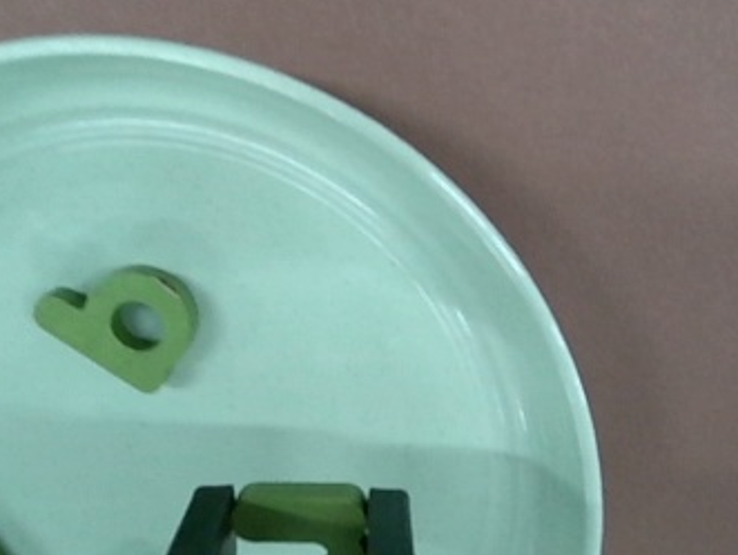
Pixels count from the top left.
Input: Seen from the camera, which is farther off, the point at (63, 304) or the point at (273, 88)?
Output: The point at (63, 304) lies farther out.
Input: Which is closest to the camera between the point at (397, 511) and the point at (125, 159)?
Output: That's the point at (397, 511).
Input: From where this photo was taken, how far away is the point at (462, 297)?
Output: The point at (462, 297) sits about 17.9 cm away.
